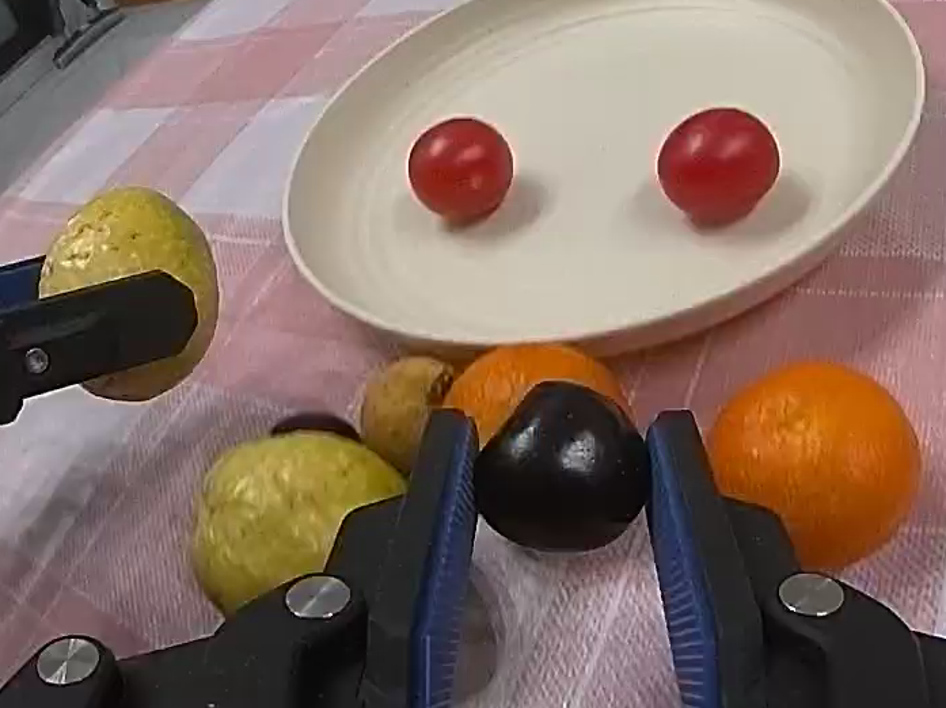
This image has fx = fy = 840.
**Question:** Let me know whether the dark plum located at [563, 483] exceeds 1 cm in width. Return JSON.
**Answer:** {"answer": true}

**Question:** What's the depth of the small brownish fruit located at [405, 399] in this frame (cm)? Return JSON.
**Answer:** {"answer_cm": 18.0}

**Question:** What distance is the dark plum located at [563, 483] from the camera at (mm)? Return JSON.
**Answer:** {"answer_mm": 113}

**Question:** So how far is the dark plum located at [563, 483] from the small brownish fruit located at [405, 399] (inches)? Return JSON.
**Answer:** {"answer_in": 3.0}

